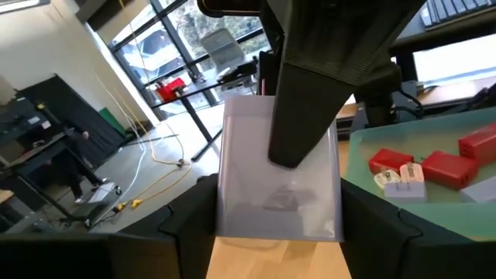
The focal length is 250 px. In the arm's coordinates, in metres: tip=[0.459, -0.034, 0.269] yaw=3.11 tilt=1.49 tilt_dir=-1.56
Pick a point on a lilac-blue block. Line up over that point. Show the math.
Lilac-blue block: at (279, 194)
Spot straight below the gripper: (273, 185)
Error right in the picture ~ 0.004 m
Error up in the picture ~ -0.018 m
Picture right, in the arm's axes = (cos(yaw), sin(yaw)) = (cos(3.11), sin(3.11)) = (-1.000, 0.032)
Picture up, in the arm's axes = (-sin(yaw), cos(yaw)) = (-0.032, -1.000)
Move = error right * picture right + error up * picture up = 0.004 * (-1.000, 0.032) + (-0.018) * (-0.032, -1.000) = (-0.003, 0.018) m
Target = tip + move = (0.459, -0.034) + (-0.003, 0.018) = (0.456, -0.016) m
Distance to move = sqrt((-0.003)**2 + 0.018**2) = 0.018 m
Lined up before moving (within 0.02 m)? 0.018 < 0.02, so yes
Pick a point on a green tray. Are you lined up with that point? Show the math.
Green tray: at (364, 156)
Spot straight below the gripper: (273, 185)
Error right in the picture ~ 0.123 m
Error up in the picture ~ 0.323 m
Picture right, in the arm's axes = (cos(yaw), sin(yaw)) = (cos(3.11), sin(3.11)) = (-1.000, 0.032)
Picture up, in the arm's axes = (-sin(yaw), cos(yaw)) = (-0.032, -1.000)
Move = error right * picture right + error up * picture up = 0.123 * (-1.000, 0.032) + 0.323 * (-0.032, -1.000) = (-0.133, -0.319) m
Target = tip + move = (0.459, -0.034) + (-0.133, -0.319) = (0.326, -0.353) m
Distance to move = sqrt((-0.133)**2 + (-0.319)**2) = 0.346 m
Lined up (within 0.02 m)? 0.346 >= 0.02, so no
